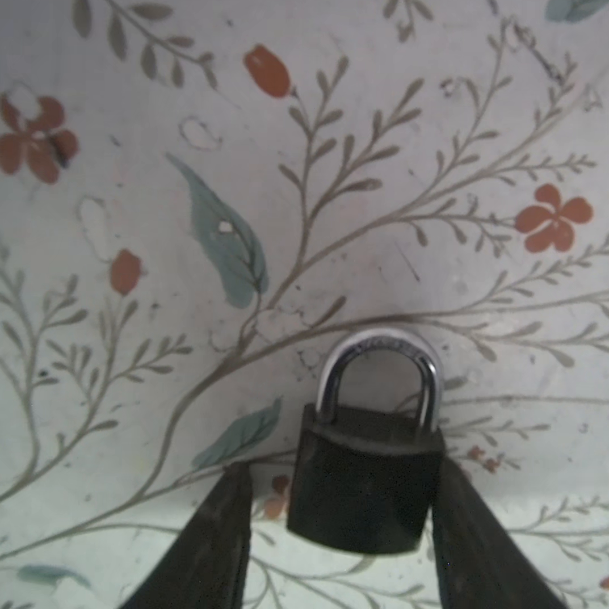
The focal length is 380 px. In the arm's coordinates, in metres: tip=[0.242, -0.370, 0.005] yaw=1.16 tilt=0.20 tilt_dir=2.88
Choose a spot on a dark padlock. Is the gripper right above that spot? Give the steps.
Dark padlock: at (362, 497)
Going straight down, the gripper lands at: (341, 485)
Gap right in the image ≈ 0.005 m
Gap up in the image ≈ 0.006 m (measured parallel to the ground, though from here the point appears below the landing spot)
Image right, in the arm's axes = (cos(yaw), sin(yaw)) = (cos(1.16), sin(1.16)) = (0.399, 0.917)
Image up, in the arm's axes = (-sin(yaw), cos(yaw)) = (-0.917, 0.399)
Move = gap right × image right + gap up × image up = 0.005 × (0.399, 0.917) + 0.006 × (-0.917, 0.399) = (-0.004, 0.007) m
Target = tip + move = (0.242, -0.370) + (-0.004, 0.007) = (0.238, -0.363) m
Distance to move = √((-0.004)² + 0.007²) = 0.008 m
Lined up (within 0.02 m)? 0.008 < 0.02, so yes
